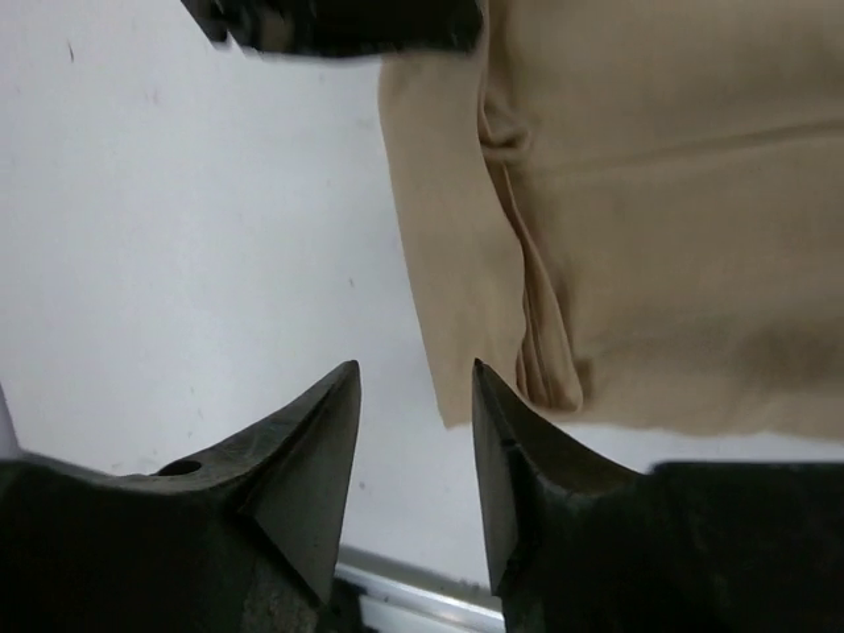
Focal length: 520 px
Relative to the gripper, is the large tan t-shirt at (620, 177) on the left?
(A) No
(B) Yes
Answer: A
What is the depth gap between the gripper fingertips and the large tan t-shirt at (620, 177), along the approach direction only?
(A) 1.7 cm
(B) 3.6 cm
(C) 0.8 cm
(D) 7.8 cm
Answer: D
